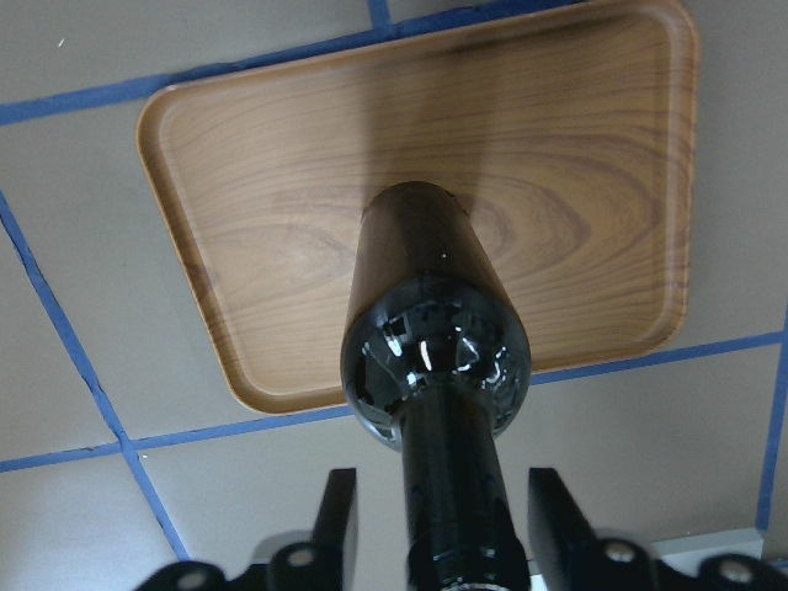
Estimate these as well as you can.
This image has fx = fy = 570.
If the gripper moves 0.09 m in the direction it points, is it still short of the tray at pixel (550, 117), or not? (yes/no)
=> Yes
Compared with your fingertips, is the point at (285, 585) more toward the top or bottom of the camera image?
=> Bottom
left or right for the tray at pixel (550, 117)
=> Right
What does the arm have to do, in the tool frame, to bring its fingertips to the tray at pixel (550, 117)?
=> 0.074 m to the right, 0.140 m up, 0.182 m forward
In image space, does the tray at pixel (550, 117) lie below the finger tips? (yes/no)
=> No
